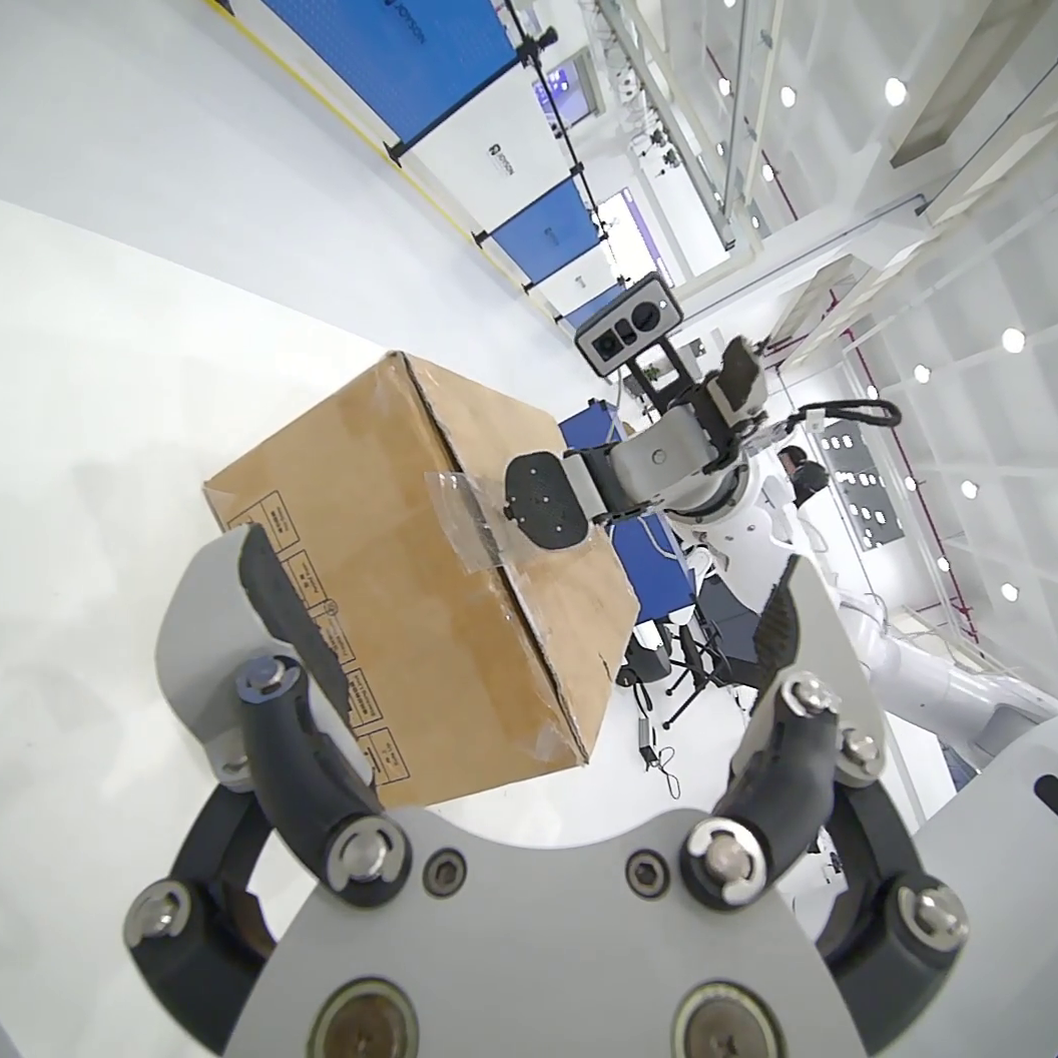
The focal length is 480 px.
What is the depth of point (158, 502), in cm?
26.8
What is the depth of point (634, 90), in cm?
542.1
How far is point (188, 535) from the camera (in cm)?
27.6
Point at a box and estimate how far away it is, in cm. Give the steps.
Location: (481, 681)
Edge pixels: (339, 390), (561, 769)
Span in pixels = √((561 - 339)² + (769 - 390)²) = 439 px
Actual span ≈ 23.5 cm
Distance = focal length × actual span / span in pixels = 480 × 23.5 / 439 = 25.7 cm
